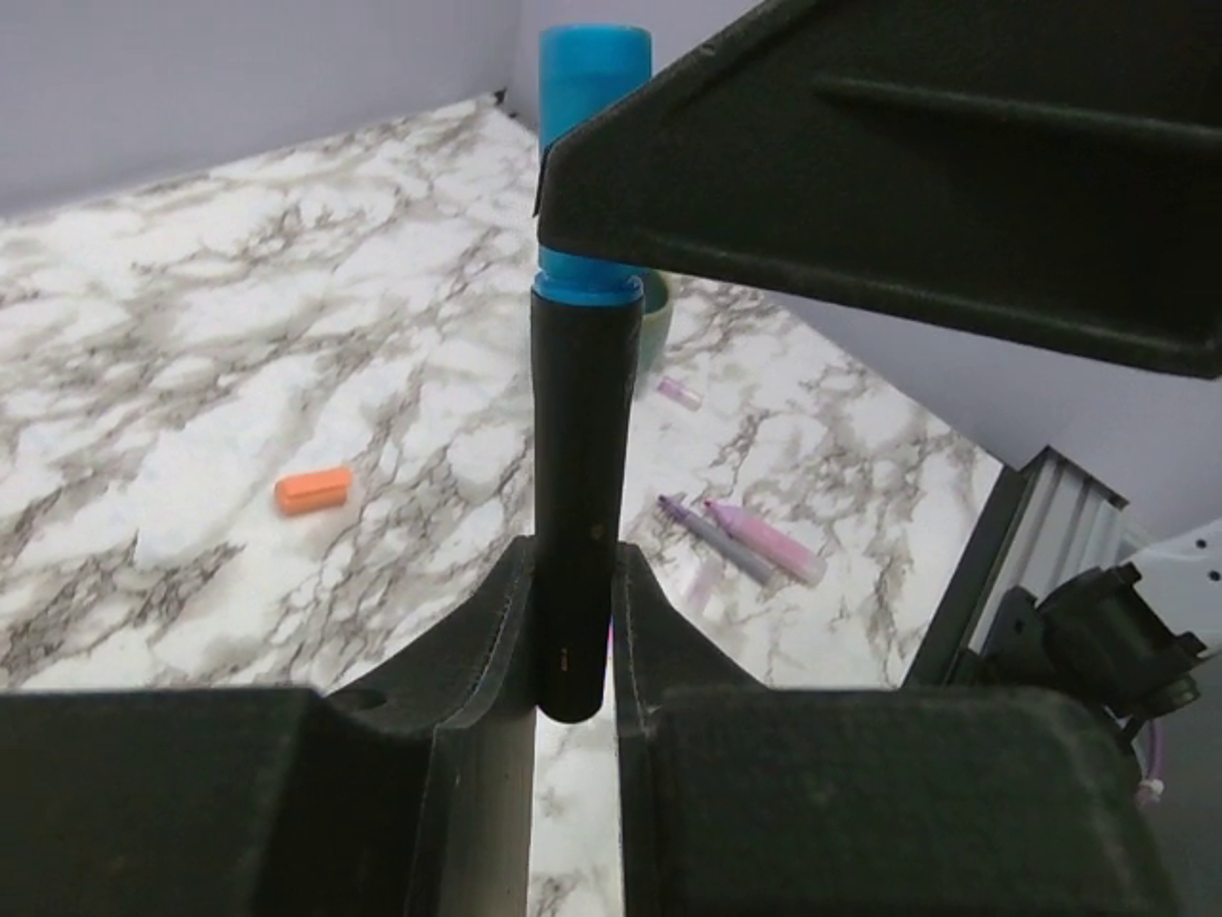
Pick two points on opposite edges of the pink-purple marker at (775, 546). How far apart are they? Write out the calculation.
Real span: about 10.4 cm
Endpoints: (704, 502), (821, 575)
Apparent span = sqrt((821 - 704)^2 + (575 - 502)^2) = 138 px
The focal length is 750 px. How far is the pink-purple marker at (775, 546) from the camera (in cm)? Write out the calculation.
Distance = focal length * real span / apparent span = 750 * 10.4 / 138 = 56.5 cm
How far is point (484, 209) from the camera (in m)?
0.733
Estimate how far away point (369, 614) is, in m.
0.442
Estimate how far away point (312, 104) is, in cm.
70.6
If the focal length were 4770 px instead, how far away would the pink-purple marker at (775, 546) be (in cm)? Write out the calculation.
Distance = focal length * real span / apparent span = 4770 * 10.4 / 138 = 359.5 cm
